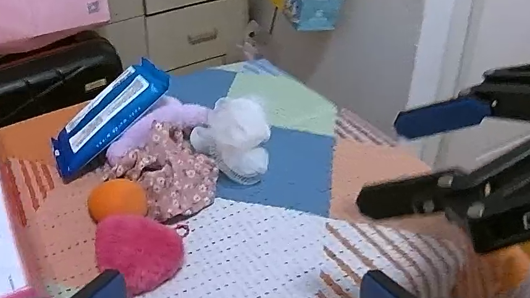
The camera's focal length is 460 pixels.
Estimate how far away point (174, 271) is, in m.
0.310
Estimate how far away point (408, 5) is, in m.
0.848
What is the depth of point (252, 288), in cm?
31.3
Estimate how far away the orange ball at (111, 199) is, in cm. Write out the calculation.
Actual size ≈ 4.7 cm
Endpoints: (87, 204), (146, 194)
Size in the image = sqrt((146 - 87)^2 + (204 - 194)^2) = 60 px
Distance = focal length * actual size / size in the image = 460 * 4.7 / 60 = 36.0 cm
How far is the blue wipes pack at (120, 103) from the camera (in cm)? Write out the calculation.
Actual size ≈ 13.1 cm
Endpoints: (56, 164), (159, 68)
Size in the image = sqrt((159 - 56)^2 + (164 - 68)^2) = 141 px
Distance = focal length * actual size / size in the image = 460 * 13.1 / 141 = 42.7 cm
